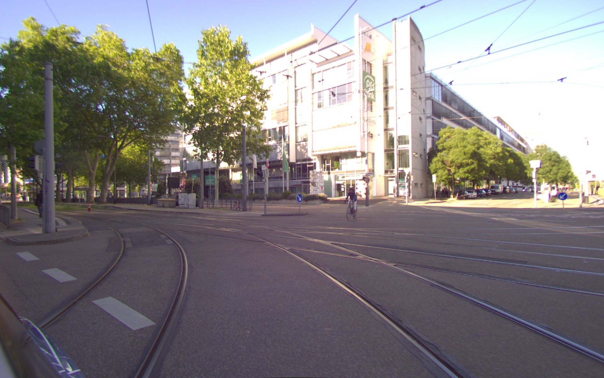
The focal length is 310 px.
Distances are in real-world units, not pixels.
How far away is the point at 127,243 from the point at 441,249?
34.0 ft

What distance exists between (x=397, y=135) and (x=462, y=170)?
1141cm

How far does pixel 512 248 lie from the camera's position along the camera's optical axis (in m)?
8.95

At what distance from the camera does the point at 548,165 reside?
39.8 meters

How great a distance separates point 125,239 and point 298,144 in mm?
44618

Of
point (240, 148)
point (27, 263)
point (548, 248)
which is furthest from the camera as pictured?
point (240, 148)

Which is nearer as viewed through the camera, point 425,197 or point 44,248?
point 44,248

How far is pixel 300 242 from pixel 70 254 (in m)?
6.90

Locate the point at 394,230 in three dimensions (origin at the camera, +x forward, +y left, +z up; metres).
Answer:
(14.28, -4.43, -1.86)

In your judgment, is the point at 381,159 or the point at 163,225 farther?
the point at 381,159

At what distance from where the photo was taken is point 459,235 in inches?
474

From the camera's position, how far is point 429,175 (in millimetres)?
47804

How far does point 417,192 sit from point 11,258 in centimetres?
4473

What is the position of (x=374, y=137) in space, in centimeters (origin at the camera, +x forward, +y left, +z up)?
(4586, -1131, 709)

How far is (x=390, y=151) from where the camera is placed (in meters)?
48.8

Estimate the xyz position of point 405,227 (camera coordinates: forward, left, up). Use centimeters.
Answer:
(1519, -524, -188)

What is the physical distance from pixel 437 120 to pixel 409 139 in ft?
54.8

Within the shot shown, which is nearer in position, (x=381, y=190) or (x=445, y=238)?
(x=445, y=238)

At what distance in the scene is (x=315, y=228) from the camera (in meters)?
15.3

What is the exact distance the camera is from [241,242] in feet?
36.0

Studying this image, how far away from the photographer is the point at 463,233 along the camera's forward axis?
41.3 ft

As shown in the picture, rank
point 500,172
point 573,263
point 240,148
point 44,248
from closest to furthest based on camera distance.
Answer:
1. point 573,263
2. point 44,248
3. point 240,148
4. point 500,172

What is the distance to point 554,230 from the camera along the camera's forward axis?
13.5 metres
